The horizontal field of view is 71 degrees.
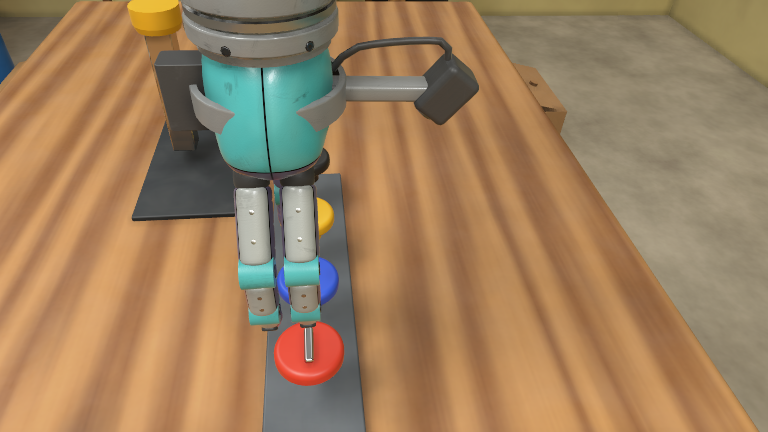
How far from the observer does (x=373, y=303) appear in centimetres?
45.5

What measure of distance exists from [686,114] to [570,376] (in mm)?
2305

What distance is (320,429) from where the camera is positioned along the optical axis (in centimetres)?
36.4

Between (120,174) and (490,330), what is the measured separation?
41.6 cm

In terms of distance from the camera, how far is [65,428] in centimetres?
36.2

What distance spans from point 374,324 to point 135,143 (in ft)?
1.224

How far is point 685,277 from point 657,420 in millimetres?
1381

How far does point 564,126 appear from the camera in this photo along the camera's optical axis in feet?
7.216

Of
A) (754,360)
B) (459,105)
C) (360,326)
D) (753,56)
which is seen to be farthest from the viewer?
(753,56)

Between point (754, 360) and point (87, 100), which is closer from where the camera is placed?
point (87, 100)

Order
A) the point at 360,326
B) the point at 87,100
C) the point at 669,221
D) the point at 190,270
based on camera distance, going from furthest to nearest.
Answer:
the point at 669,221
the point at 87,100
the point at 190,270
the point at 360,326

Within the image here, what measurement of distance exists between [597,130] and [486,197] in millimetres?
1816

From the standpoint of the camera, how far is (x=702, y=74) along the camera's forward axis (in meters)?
2.627

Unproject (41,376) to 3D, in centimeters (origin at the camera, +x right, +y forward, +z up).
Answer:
(-24.9, 39.0, -11.7)

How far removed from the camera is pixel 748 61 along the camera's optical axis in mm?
2648

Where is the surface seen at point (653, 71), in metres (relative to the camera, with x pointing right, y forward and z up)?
(1.319, 2.629, 0.707)

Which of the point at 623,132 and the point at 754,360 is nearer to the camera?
the point at 754,360

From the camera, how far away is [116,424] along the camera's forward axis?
0.366 m

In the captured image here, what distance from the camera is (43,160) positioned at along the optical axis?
58.6 centimetres

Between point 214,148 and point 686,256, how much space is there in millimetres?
1541

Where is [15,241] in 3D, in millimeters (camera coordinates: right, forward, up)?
(-337, 492, -23)

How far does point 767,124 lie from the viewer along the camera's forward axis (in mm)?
2283

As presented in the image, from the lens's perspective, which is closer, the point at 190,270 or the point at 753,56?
the point at 190,270
